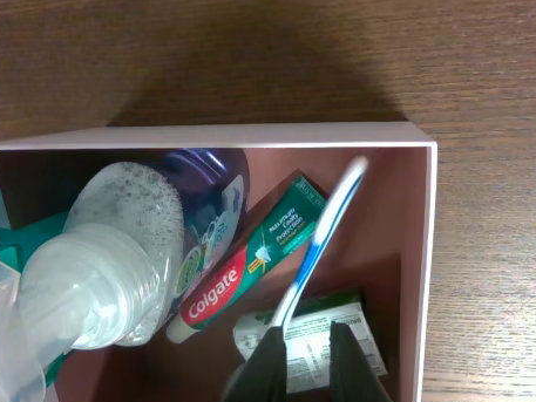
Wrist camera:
the toothbrush at (346, 186) L/R of the gripper:
Right.
the toothpaste tube at (282, 233) distance (gripper tips):
5.3 inches.
the toothbrush at (346, 186) depth along approach from the fingertips:
5.4 inches.
